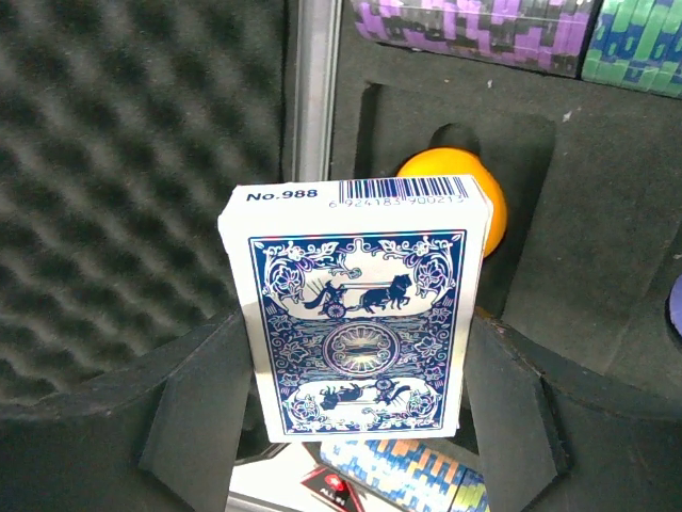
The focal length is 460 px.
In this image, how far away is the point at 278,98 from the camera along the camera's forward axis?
0.607 ft

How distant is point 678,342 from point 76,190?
0.758 ft

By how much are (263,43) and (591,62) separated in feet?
0.379

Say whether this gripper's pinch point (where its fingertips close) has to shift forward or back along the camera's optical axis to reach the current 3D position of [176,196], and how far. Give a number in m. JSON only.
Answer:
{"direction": "forward", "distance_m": 0.050}

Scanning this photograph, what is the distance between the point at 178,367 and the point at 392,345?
4.5cm

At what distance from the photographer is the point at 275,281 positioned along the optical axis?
0.408 ft

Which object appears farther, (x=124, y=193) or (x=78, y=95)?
(x=124, y=193)

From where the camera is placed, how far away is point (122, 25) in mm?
164

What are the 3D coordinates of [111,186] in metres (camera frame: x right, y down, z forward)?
(-0.092, -0.028, 0.191)

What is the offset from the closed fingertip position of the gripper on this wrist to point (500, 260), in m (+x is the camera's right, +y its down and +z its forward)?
(0.055, -0.016, 0.024)

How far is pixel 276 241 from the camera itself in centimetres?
11.8

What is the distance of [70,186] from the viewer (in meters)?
0.186

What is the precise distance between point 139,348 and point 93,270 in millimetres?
48

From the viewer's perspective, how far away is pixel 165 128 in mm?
184

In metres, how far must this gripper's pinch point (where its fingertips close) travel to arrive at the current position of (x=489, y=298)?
0.061

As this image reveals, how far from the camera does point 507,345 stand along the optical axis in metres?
0.105

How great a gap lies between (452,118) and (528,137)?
1.06 inches

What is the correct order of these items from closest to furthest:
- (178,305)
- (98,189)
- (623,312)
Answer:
(623,312) → (98,189) → (178,305)

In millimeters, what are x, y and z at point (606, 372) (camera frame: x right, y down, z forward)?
(96, 42, 160)

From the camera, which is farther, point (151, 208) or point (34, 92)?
point (151, 208)

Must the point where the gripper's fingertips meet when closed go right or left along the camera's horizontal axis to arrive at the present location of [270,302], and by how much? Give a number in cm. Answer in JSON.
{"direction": "left", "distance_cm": 2.5}

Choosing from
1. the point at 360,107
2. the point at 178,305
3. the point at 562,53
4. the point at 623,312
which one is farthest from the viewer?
the point at 178,305

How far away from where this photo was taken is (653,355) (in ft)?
0.505

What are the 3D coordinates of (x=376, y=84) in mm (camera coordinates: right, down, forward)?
(13, -61, 163)

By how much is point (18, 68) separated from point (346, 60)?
112 millimetres

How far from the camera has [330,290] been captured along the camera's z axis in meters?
0.126

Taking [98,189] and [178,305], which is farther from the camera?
[178,305]
